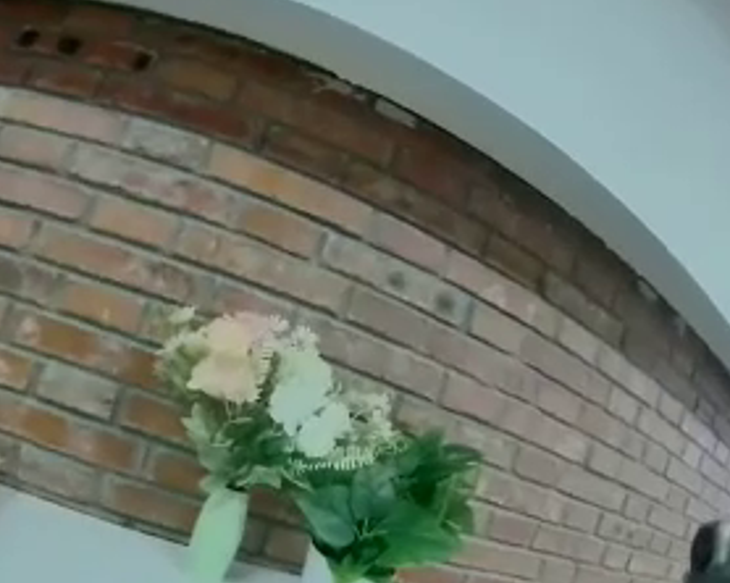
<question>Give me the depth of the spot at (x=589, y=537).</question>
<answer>The depth is 26.4 in.</answer>
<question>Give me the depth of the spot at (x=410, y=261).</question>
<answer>The depth is 23.4 in.</answer>
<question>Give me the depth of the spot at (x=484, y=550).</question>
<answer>The depth is 22.7 in.</answer>
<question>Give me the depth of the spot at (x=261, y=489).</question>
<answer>The depth is 18.3 in.</answer>
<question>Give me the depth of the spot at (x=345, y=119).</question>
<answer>The depth is 23.4 in.</answer>
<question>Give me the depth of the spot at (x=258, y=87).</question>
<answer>The depth is 21.9 in.</answer>
